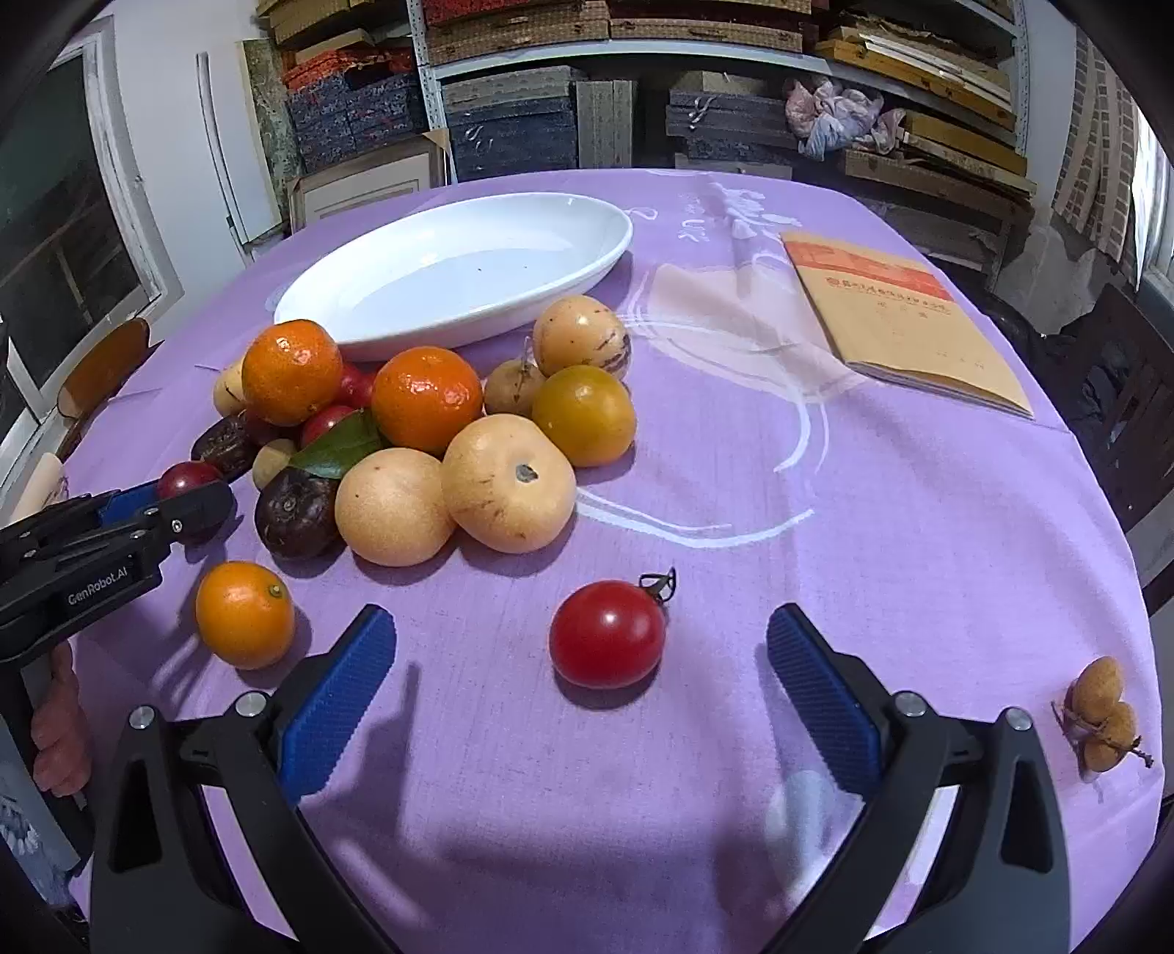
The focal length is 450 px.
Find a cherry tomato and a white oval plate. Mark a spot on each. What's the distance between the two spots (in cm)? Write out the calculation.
Cherry tomato: pixel (609, 627), depth ≈ 10.7 cm
White oval plate: pixel (470, 269), depth ≈ 30.2 cm
Offset across the image ≈ 21.4 cm
Depth offset = 30.2 − 10.7 = 19.5 cm
Distance = √(offset across the image² + depth offset²) = √(21.4² + 19.5²) = 29.0 cm
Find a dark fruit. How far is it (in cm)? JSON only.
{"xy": [295, 508], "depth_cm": 14.7}
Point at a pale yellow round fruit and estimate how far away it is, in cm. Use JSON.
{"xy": [393, 518], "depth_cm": 13.5}
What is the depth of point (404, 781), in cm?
10.4
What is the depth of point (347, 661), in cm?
8.2
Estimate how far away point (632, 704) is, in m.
0.116
